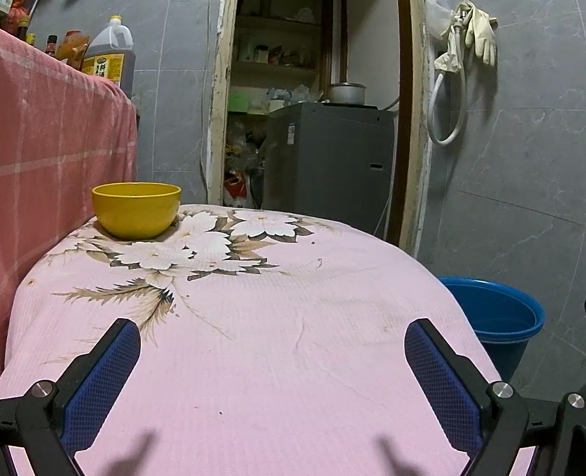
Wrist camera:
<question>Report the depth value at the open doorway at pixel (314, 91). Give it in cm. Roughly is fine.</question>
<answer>About 214 centimeters</answer>
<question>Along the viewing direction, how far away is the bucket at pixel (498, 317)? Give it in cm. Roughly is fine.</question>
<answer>About 53 centimeters</answer>
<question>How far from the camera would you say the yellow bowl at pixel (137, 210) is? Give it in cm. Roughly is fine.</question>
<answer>About 37 centimeters</answer>
